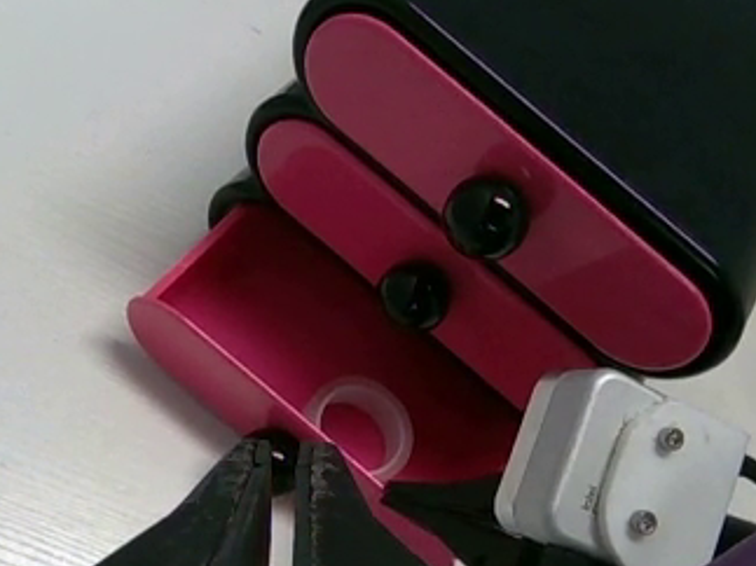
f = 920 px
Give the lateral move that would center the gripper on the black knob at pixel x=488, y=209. Roughly 6.3 cm right for the black knob at pixel x=488, y=209.
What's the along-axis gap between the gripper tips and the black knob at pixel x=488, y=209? I'd say 15.8 cm.
